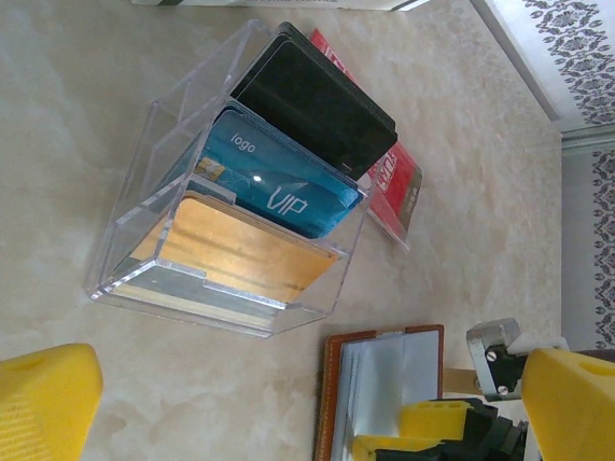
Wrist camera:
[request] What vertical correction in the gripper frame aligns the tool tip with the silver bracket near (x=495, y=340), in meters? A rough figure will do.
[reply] down 0.10 m
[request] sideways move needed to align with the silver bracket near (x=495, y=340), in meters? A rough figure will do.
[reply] right 0.10 m
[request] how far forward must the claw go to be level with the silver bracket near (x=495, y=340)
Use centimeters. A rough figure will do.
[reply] approx. 11 cm
